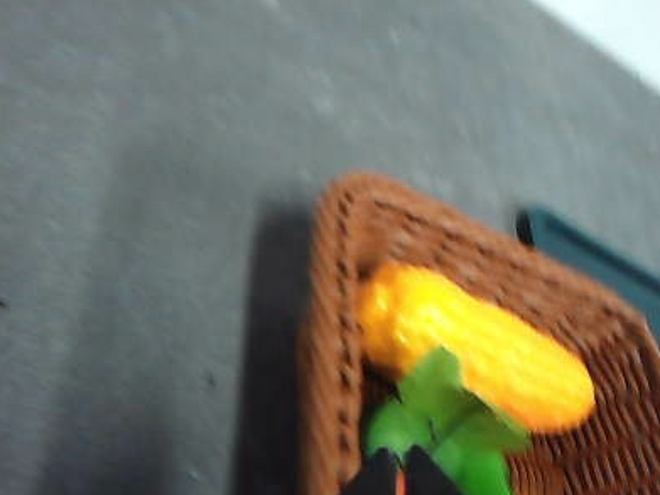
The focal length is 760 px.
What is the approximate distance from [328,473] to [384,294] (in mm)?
92

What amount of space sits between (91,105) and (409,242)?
0.14 metres

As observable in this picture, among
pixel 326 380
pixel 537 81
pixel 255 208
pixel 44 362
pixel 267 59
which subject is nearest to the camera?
pixel 326 380

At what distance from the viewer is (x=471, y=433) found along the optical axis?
255 mm

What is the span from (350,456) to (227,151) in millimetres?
191

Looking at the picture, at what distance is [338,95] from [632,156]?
0.35 m

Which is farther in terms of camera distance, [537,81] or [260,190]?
[537,81]

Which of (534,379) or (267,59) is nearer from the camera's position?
(534,379)

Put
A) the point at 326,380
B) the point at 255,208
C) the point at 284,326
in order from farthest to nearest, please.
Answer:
the point at 255,208
the point at 284,326
the point at 326,380

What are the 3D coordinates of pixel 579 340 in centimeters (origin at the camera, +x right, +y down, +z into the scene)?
(12.3, 4.6, 36.6)

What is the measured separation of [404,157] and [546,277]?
13.7 cm

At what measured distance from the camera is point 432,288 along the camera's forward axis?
29.0cm

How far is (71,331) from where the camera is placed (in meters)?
0.27

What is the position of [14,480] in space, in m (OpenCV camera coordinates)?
(-0.091, 0.068, 0.231)

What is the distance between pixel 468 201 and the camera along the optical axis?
0.47m

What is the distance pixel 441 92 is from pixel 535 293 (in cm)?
22.1

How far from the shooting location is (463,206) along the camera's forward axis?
46.1 centimetres

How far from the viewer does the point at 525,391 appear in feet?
1.01

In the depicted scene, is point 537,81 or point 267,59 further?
point 537,81

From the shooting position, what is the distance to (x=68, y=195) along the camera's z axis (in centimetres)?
30.3

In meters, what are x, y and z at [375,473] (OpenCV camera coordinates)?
(0.007, 0.034, 0.113)

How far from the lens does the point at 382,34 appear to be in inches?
20.84

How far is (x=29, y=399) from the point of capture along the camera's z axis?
0.815 feet
